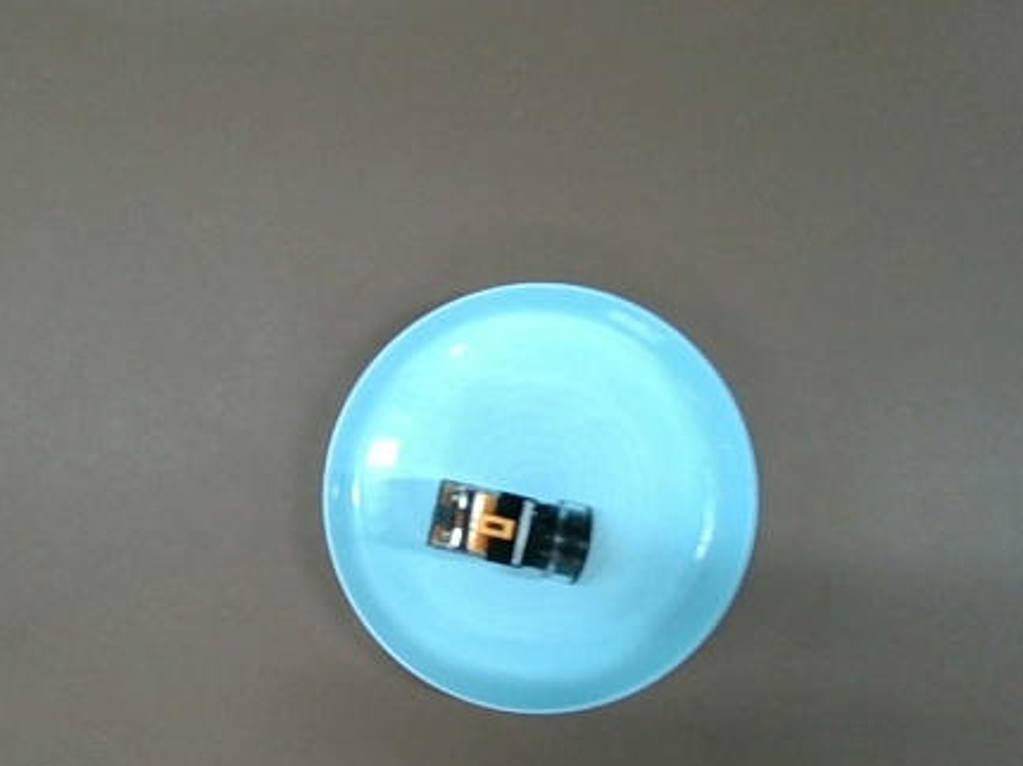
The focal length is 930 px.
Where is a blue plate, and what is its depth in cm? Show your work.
Pixel: (543, 498)
Endpoints: (322, 498), (757, 498)
Size in the image = 757 - 322 = 435 px
Real size ~ 18.9 cm
Depth = focal length * real size / size in the image = 930 * 18.9 / 435 = 40.4 cm
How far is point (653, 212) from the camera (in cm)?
41.8
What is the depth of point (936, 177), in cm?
41.3
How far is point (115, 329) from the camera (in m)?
0.426
